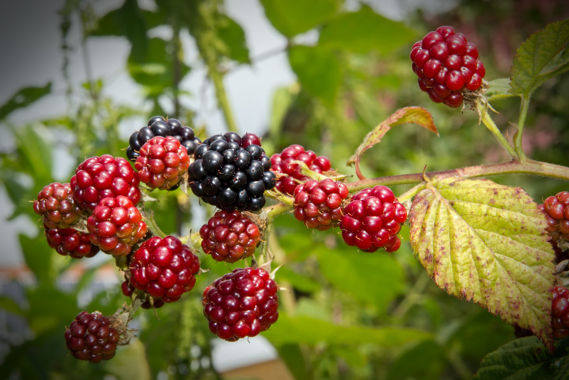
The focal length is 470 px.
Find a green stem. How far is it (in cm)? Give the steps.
Pixel: (521, 127)
Opposite edges: (519, 160), (524, 95)
Size in the image = sqrt((524 - 519)**2 + (160 - 95)**2) = 65 px
Real size ~ 1.6 cm
Depth = focal length * real size / size in the image = 470 * 1.6 / 65 = 11.6 cm
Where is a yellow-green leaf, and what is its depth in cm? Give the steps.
Pixel: (488, 248)
Opposite edges: (428, 183), (552, 346)
Size in the image = sqrt((552 - 428)**2 + (346 - 183)**2) = 205 px
Real size ~ 4.7 cm
Depth = focal length * real size / size in the image = 470 * 4.7 / 205 = 10.8 cm
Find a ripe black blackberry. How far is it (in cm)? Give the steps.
Pixel: (232, 172)
Opposite edges: (193, 156), (274, 185)
Size in the image = sqrt((274 - 193)**2 + (185 - 156)**2) = 86 px
Real size ~ 2.0 cm
Depth = focal length * real size / size in the image = 470 * 2.0 / 86 = 10.9 cm
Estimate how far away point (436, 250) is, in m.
0.113
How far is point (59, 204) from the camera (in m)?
0.117
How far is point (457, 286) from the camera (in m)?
0.110
